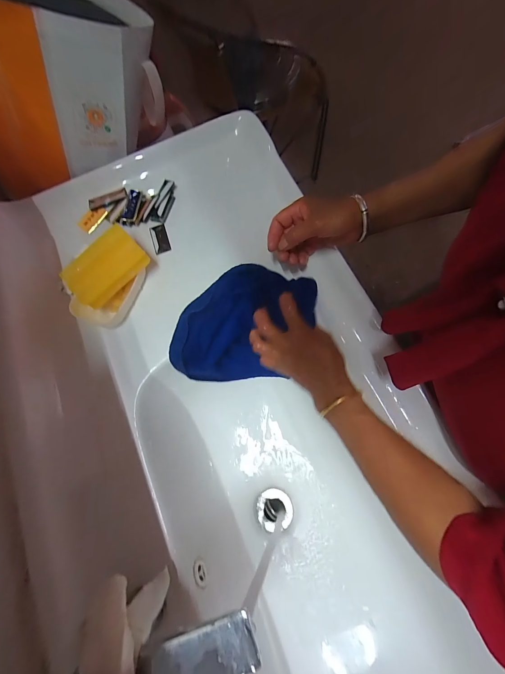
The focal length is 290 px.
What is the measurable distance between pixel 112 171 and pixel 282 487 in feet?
1.94

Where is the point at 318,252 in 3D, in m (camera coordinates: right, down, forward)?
(0.096, -0.125, 0.416)

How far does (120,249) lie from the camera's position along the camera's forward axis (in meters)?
0.39

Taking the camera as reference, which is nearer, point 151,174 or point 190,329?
point 190,329

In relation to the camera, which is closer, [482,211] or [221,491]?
[482,211]

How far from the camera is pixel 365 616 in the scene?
42.1cm

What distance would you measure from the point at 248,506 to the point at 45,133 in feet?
2.26

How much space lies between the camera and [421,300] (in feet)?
0.88

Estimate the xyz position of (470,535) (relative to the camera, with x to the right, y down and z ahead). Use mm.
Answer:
(169, 154, 233)

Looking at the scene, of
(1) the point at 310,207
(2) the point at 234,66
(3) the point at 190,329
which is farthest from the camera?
(2) the point at 234,66

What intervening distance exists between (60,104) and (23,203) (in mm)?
165

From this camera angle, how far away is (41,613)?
1.011 feet

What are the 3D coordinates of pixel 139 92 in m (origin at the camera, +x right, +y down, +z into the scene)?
(-0.210, -0.457, 0.516)

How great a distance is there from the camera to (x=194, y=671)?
228 mm

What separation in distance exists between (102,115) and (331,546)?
0.79 metres

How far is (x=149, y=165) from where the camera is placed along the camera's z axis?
468 millimetres

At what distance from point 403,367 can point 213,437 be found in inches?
12.81

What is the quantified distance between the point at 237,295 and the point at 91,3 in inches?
22.07

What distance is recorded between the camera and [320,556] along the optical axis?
45.5 centimetres

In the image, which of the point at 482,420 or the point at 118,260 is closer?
the point at 482,420

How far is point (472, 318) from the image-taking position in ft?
0.72

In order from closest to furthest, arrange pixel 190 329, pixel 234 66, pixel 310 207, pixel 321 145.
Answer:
1. pixel 310 207
2. pixel 190 329
3. pixel 234 66
4. pixel 321 145

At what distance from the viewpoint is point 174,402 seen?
45.6cm
